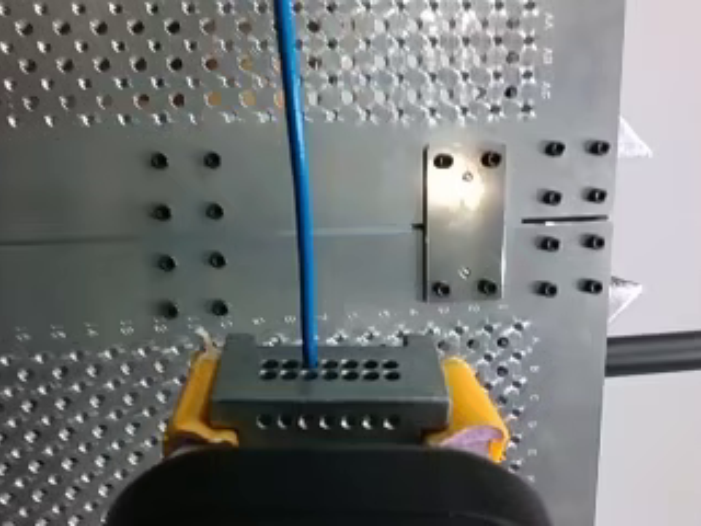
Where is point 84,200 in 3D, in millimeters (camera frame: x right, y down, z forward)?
(-155, -36, 380)

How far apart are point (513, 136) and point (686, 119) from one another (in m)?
0.14

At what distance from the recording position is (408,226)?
0.42 meters

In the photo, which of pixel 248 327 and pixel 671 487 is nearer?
pixel 248 327

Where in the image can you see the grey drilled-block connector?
[331, 378]

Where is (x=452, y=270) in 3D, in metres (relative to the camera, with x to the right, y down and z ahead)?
(0.064, 0.005, 0.421)

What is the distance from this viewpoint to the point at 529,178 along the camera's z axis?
16.66 inches

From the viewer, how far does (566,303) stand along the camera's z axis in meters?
0.44

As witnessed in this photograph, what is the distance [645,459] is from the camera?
508 millimetres

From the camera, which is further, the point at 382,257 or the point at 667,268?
the point at 667,268

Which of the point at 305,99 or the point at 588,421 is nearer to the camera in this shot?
the point at 305,99

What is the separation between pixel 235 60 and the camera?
0.38 metres

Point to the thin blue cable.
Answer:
(296, 187)

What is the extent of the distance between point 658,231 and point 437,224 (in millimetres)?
176

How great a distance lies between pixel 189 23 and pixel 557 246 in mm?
263

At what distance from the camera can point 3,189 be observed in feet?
1.22

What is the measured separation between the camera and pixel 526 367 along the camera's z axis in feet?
1.46

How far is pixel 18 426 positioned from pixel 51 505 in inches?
2.21

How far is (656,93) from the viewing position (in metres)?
0.45
